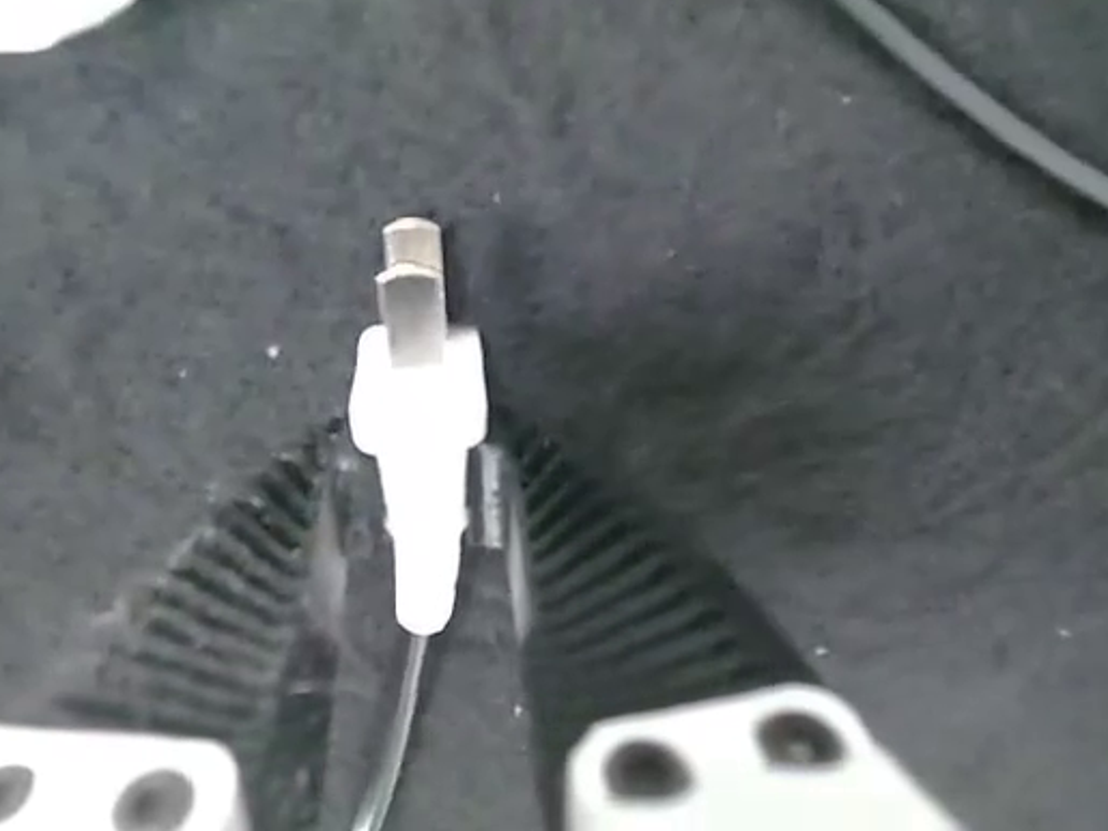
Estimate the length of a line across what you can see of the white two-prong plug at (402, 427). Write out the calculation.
Actual size ~ 1.6 cm
Endpoints: (349, 427), (485, 427)
Apparent size = 485 - 349 = 136 px
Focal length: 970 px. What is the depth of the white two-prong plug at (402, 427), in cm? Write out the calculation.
Distance = focal length * actual size / apparent size = 970 * 1.6 / 136 = 11.4 cm
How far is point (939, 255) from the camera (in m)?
0.110
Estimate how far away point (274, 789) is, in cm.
8.2
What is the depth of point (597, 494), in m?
0.109
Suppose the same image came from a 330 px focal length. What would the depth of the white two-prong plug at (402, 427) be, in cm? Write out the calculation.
Distance = focal length * actual size / apparent size = 330 * 1.6 / 136 = 3.9 cm
